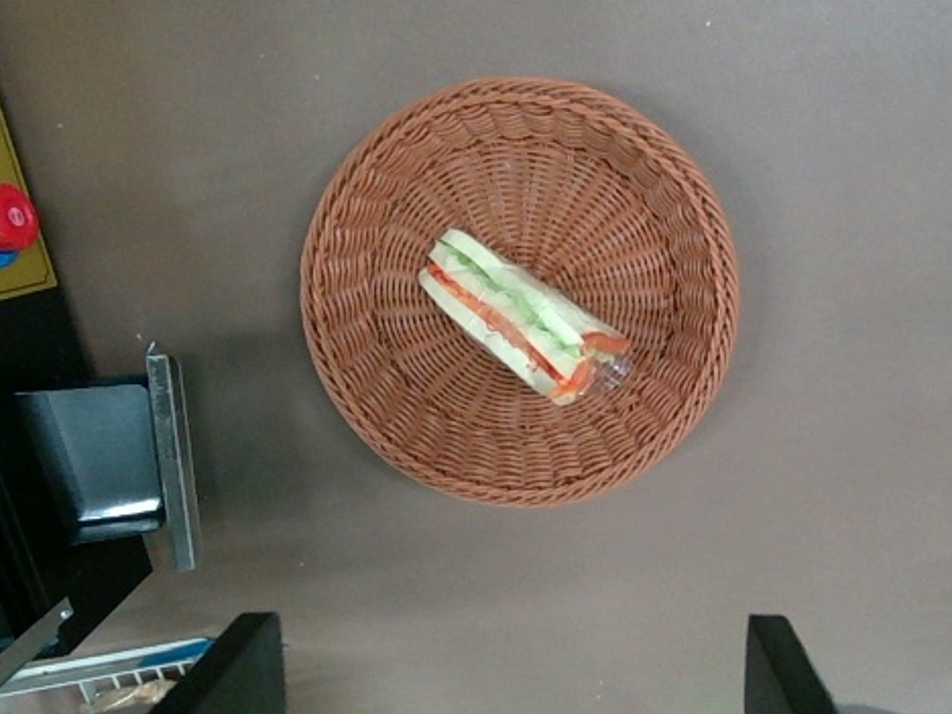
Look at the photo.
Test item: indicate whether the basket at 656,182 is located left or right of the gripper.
The lateral correction needed for the basket at 656,182 is to the right.
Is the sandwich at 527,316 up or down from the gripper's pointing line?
To aim directly at the sandwich at 527,316, the end effector must shift, in its own frame, up.
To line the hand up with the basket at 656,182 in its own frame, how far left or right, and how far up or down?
The alignment correction needed for the basket at 656,182 in the gripper's frame is 6.5 cm right and 11.8 cm up.
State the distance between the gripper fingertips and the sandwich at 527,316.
The gap from the gripper tips to the sandwich at 527,316 is around 33.5 cm.
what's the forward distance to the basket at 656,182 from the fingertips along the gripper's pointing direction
Along the tool axis, the basket at 656,182 sits beyond the tool tip by 38.4 cm.
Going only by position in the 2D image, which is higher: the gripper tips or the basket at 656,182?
In the 2D image, the basket at 656,182 appears higher than the gripper tips.
